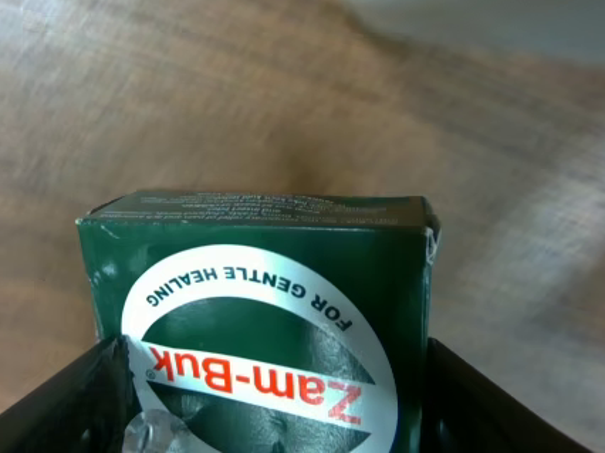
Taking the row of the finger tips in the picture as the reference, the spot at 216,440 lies below it.
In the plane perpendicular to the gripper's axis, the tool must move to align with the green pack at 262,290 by 1 mm to the left and 23 mm up.
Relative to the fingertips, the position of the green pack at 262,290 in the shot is higher.
